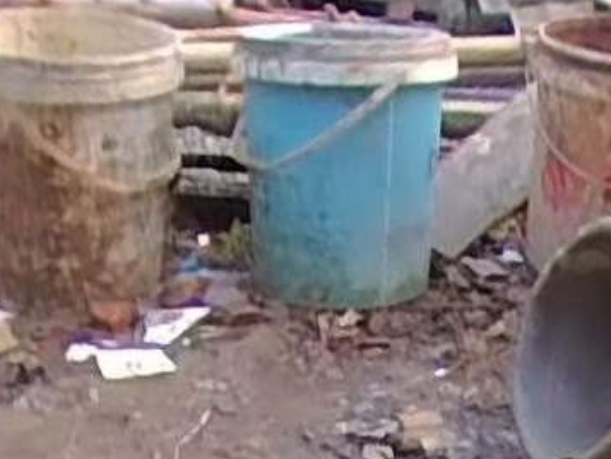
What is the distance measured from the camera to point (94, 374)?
1337 millimetres

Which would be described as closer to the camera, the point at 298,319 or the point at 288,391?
the point at 288,391

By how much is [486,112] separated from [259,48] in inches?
30.80

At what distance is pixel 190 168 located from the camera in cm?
177.1

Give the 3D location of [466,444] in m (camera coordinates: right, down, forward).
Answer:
(0.180, 0.241, 1.203)

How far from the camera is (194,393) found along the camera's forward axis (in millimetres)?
1277

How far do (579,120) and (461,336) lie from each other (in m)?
0.39

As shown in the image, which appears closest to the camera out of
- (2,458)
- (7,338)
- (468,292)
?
(2,458)

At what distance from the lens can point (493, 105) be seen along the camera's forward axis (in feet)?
7.21

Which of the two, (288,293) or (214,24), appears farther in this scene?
(214,24)

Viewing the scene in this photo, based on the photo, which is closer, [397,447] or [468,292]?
[397,447]

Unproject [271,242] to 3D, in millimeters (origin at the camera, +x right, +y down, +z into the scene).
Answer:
(-47, 18, 1492)

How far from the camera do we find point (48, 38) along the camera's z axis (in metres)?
1.66

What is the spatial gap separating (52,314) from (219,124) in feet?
2.17

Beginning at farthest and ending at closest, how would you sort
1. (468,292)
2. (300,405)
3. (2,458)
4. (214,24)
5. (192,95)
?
(214,24) → (192,95) → (468,292) → (300,405) → (2,458)

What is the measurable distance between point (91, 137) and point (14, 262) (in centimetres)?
20.9

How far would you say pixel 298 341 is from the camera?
141.9cm

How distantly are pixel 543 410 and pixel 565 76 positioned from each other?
0.59 meters

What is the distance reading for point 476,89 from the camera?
219.1cm

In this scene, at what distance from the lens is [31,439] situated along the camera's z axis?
118.4cm

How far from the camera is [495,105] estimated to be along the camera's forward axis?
86.23 inches

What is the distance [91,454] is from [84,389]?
0.15 m

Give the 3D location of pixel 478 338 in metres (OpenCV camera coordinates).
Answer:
(0.233, 0.147, 1.447)
